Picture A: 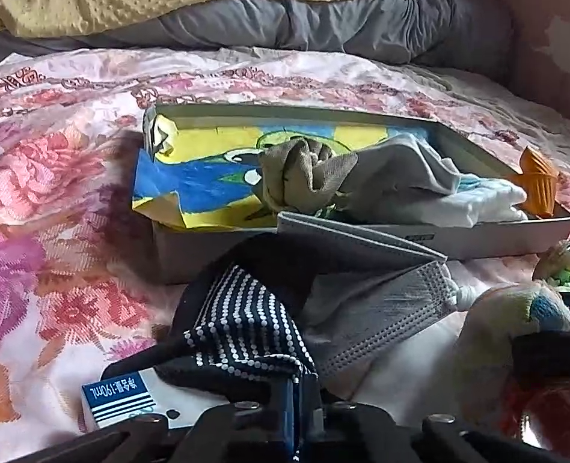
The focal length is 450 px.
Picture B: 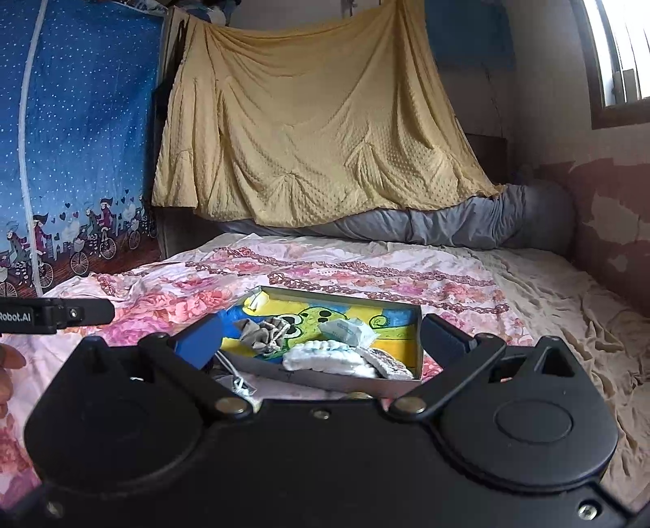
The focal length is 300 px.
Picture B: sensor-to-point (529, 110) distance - 115.7 cm
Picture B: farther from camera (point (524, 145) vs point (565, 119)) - Point (524, 145)
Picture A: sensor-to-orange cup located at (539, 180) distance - 35.2 cm
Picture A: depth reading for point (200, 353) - 17.6 cm
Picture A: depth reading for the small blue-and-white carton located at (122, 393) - 15.6 cm
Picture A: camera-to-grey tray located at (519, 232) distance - 32.7 cm
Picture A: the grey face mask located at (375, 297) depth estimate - 21.4 cm
